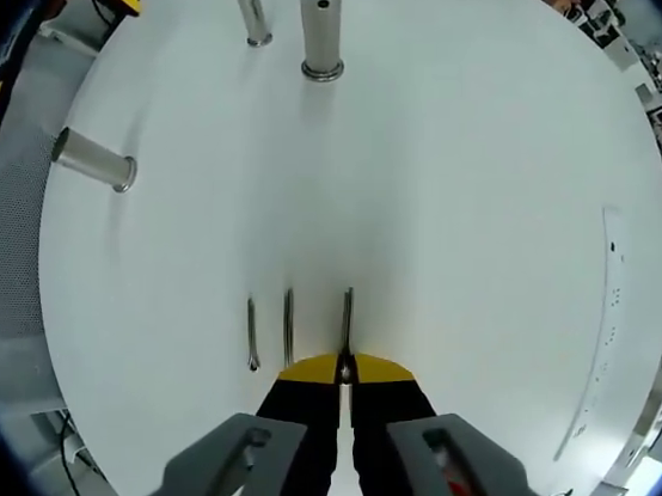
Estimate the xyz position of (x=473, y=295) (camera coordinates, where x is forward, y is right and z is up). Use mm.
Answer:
(124, 80, -27)

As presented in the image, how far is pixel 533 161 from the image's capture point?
0.130 metres

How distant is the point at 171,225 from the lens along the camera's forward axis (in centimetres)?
12.4

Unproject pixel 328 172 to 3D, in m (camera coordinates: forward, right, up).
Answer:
(0.127, -0.002, 0.039)

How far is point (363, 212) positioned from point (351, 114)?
0.058 m

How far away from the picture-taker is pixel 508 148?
12.9 centimetres

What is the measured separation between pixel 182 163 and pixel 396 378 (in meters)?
0.157

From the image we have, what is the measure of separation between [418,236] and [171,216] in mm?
138

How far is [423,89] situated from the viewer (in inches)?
5.14

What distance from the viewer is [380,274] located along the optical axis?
0.124 meters

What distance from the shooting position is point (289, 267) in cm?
12.4

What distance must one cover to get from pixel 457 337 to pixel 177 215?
0.172 meters

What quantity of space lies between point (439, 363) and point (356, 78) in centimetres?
17.6

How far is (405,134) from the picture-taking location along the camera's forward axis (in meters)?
0.128

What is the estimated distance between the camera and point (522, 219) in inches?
5.00

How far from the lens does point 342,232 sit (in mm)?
125

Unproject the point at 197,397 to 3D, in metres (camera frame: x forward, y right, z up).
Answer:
(0.119, -0.081, -0.092)

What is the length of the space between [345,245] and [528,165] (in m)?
0.142
